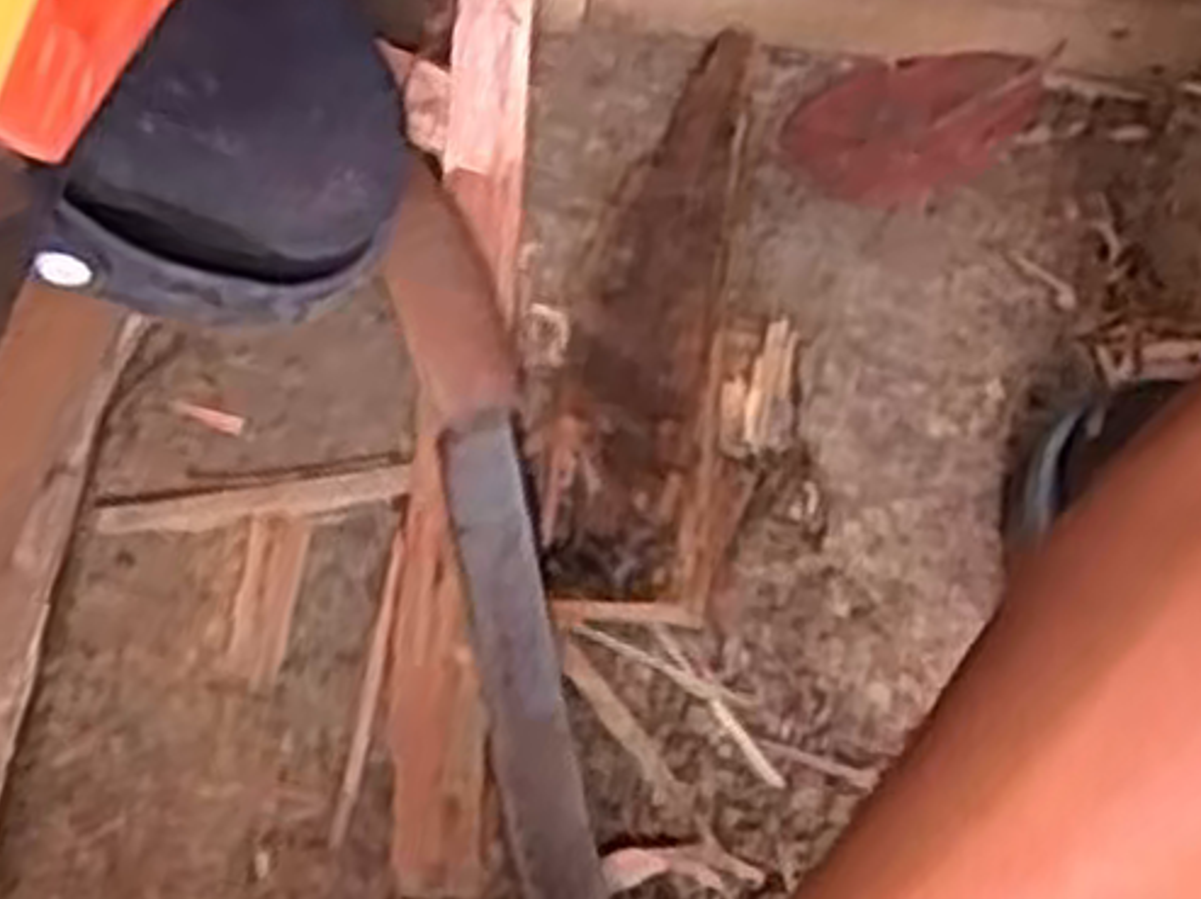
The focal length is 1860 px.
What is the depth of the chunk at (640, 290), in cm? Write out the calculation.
Edges: (722, 36), (688, 613)
Physical span ≈ 21.5 cm
Span in pixels = √((722 - 688)² + (613 - 36)²) = 578 px
Depth = focal length · physical span / span in pixels = 1860 · 21.5 / 578 = 69.2 cm
